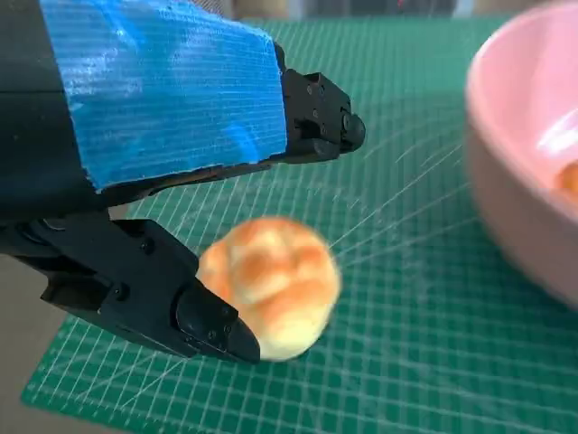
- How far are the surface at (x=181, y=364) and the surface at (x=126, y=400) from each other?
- 3.2 centimeters
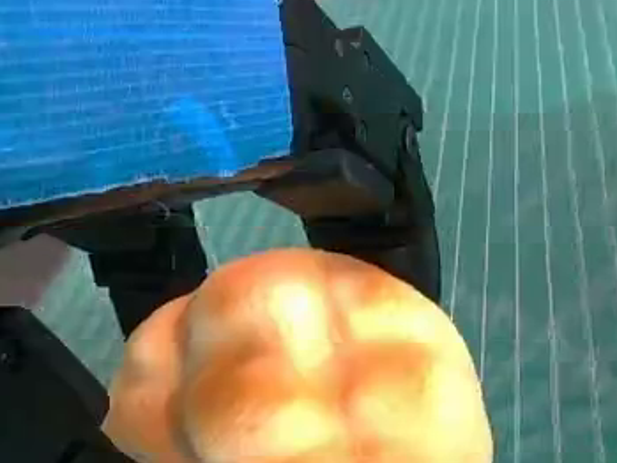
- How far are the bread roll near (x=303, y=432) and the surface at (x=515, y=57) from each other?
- 26.7 centimeters
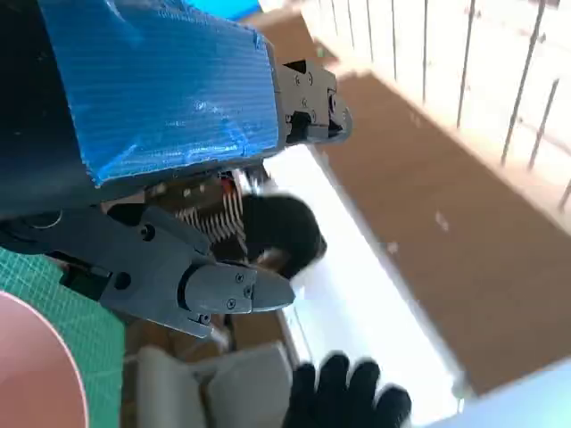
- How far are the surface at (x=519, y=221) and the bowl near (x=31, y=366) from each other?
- 242.0 centimeters
